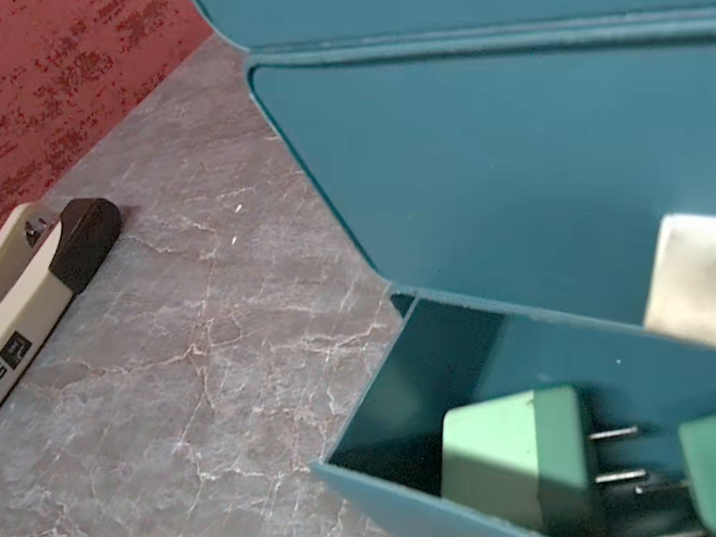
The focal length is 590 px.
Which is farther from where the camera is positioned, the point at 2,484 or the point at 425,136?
the point at 2,484

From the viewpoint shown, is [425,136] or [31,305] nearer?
[425,136]

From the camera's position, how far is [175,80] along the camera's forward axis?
59.4 cm

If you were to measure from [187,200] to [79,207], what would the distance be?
0.217 feet

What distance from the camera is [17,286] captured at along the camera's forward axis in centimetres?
40.0

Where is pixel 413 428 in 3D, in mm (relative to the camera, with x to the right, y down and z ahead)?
(19, 47, 188)

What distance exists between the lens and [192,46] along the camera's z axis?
699 mm

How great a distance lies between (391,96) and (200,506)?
20.7 cm

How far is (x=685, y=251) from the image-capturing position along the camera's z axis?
0.087 metres

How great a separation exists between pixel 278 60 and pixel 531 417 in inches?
4.68

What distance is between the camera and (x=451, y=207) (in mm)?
128

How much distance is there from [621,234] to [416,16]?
53 mm

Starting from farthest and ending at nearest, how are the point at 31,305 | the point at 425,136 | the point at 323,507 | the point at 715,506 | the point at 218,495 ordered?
the point at 31,305 > the point at 218,495 > the point at 323,507 > the point at 715,506 > the point at 425,136

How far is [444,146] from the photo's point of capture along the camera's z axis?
11.3cm

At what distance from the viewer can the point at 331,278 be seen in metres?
0.313

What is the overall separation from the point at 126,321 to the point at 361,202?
267 millimetres

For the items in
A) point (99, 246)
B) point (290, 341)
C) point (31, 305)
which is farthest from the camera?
point (99, 246)

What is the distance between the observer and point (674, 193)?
3.58 inches

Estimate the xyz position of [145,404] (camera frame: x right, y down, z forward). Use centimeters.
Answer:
(-10.1, 6.3, 32.1)

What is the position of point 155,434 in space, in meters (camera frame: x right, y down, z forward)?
(-0.091, 0.072, 0.304)

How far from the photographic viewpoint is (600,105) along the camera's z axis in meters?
0.086

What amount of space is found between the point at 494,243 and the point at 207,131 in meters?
0.402
